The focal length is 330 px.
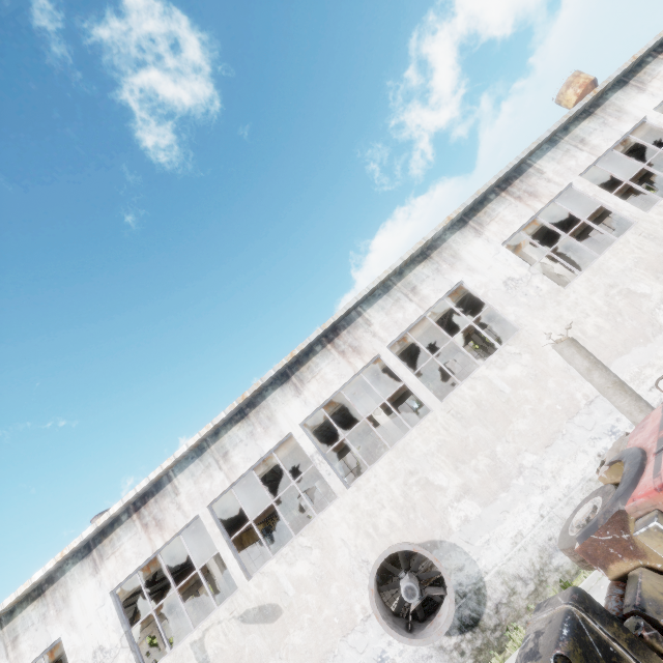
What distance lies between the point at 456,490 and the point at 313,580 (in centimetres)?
503

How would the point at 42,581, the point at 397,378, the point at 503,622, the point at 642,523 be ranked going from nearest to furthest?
the point at 642,523, the point at 503,622, the point at 42,581, the point at 397,378

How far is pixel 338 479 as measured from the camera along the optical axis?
35.0ft

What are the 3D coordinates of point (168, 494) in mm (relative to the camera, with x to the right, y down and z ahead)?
(-5706, 5706, 11594)

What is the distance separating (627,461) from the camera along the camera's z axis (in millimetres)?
4664

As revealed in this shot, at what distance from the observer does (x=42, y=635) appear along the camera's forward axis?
1087 centimetres

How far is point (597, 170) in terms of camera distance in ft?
51.1

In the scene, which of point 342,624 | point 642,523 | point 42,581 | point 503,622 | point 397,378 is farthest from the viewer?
point 397,378

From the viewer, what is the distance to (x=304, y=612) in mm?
9641

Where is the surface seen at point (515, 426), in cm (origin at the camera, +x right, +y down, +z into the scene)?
(563, 290, 1016)

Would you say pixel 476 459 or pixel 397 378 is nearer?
pixel 476 459

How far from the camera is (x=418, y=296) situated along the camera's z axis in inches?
480

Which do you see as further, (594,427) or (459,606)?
(594,427)

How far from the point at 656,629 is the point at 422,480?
6982mm

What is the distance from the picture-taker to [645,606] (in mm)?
3471

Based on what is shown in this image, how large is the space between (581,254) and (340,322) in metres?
29.1

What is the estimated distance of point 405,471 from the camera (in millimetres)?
10344

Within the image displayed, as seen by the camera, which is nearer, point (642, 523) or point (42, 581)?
point (642, 523)

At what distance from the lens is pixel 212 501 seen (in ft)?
37.2

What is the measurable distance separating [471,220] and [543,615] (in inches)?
482

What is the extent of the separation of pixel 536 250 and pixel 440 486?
11.3 meters

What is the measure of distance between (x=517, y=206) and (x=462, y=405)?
792 centimetres

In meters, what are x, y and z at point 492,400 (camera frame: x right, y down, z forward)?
(5.11, 2.19, 10.52)
